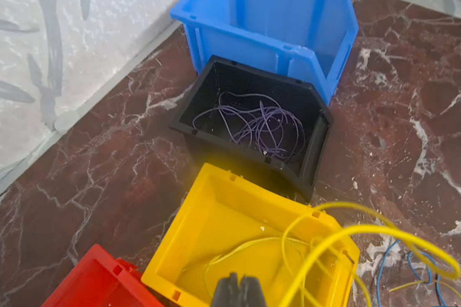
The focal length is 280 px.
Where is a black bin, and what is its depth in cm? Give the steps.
Location: (310, 154)
Edge pixels: (190, 88), (321, 150)
Span in the image = sqrt((321 - 190)^2 + (150 - 88)^2) = 145 px
Physical span: about 18.2 cm
Distance from the camera = focal length * physical span / span in the image = 280 * 18.2 / 145 = 35.1 cm
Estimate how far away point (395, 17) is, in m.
0.529
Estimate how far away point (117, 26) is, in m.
0.477
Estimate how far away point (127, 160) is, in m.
0.394
